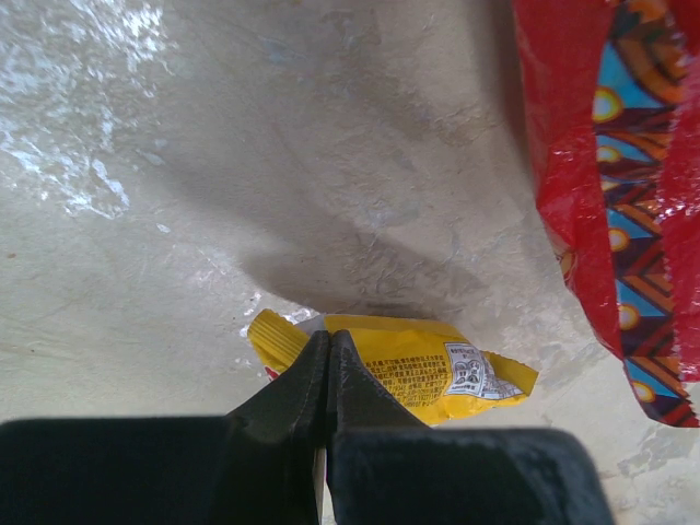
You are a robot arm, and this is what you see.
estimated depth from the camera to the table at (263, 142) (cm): 14.2
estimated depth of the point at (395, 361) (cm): 15.5
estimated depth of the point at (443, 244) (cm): 18.5
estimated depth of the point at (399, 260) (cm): 18.4
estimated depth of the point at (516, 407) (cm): 26.8
